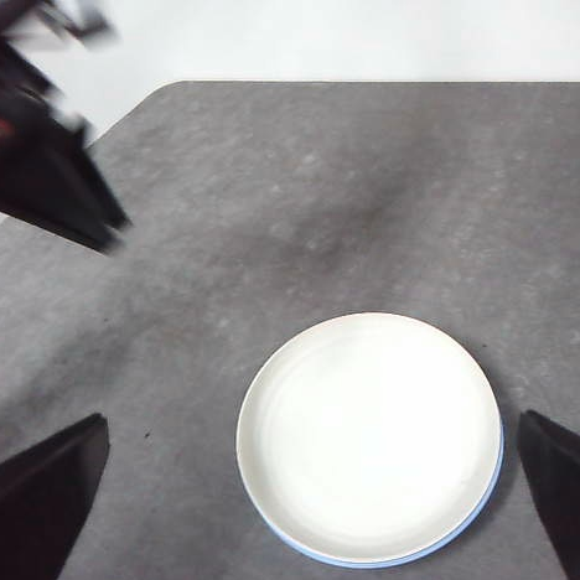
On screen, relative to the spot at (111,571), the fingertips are higher.
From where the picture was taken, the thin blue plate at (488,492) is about 38.6 cm away.
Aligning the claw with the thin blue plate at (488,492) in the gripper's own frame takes 12.1 cm right and 19.4 cm down.
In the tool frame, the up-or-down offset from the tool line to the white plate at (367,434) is 19.7 cm down.
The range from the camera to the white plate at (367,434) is 45.3 cm.
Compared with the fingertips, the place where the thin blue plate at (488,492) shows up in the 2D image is lower.
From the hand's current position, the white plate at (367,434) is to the right.
